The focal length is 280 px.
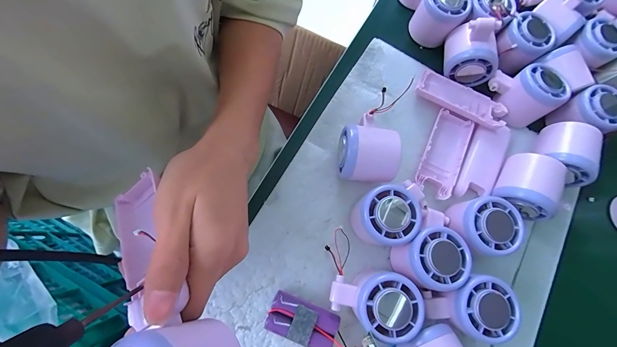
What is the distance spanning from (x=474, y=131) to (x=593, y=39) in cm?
19.8

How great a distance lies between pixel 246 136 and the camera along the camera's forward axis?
0.24 m

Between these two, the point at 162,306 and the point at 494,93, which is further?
the point at 494,93

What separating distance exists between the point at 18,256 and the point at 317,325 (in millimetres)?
221

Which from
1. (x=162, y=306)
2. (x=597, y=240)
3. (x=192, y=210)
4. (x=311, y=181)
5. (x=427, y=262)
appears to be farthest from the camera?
(x=597, y=240)

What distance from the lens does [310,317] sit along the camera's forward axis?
26.2cm

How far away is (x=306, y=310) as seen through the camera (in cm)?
26.4

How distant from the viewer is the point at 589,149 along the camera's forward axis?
0.31 metres

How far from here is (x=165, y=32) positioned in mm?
204

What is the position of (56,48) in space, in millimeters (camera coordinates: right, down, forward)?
(-143, -71, 161)

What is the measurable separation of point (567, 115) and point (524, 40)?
0.11m

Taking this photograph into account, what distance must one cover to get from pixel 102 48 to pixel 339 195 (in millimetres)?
233

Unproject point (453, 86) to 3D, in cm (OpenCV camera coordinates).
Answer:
(17.9, -10.7, 35.1)

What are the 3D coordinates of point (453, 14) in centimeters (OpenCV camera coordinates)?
(17.3, -18.9, 33.8)

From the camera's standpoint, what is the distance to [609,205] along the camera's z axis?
1.185 ft

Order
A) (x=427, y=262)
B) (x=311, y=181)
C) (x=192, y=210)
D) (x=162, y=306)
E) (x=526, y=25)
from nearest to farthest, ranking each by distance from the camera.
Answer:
(x=162, y=306) < (x=192, y=210) < (x=427, y=262) < (x=311, y=181) < (x=526, y=25)

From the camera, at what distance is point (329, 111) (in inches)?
13.31

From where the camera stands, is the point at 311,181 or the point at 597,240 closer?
the point at 311,181

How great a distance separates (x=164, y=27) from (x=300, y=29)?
317 mm

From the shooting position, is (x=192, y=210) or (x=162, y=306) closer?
(x=162, y=306)

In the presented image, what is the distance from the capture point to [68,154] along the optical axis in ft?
0.76

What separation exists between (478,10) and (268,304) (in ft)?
1.34

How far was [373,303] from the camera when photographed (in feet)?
0.79
